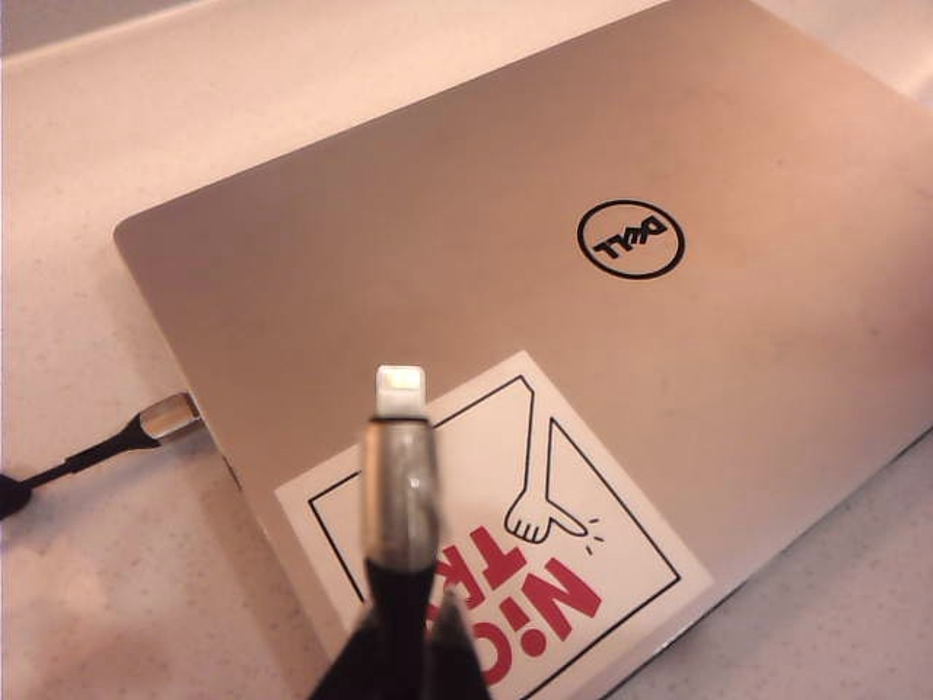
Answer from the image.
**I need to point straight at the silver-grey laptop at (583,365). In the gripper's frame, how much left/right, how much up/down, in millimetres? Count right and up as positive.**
[43, -31]

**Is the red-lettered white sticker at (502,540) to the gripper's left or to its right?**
right

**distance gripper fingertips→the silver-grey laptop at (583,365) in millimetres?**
137

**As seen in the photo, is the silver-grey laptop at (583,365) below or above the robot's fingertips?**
above

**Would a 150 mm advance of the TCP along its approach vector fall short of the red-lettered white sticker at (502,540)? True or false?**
false

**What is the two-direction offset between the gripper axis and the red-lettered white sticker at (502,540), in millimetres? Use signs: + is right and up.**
[15, -59]

